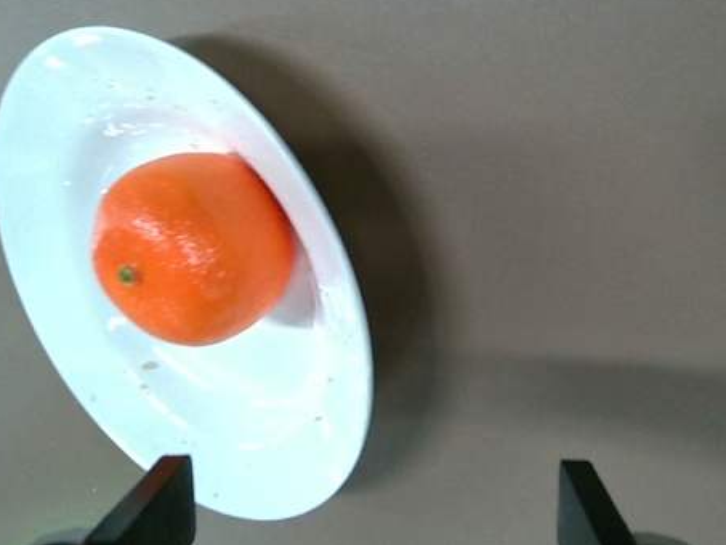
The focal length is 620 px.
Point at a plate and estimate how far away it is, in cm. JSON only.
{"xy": [266, 406], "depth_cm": 29.4}
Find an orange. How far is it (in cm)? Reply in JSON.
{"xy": [191, 241], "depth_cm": 21.6}
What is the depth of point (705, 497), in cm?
21.1
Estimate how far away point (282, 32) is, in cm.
23.0
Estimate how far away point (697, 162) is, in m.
0.176
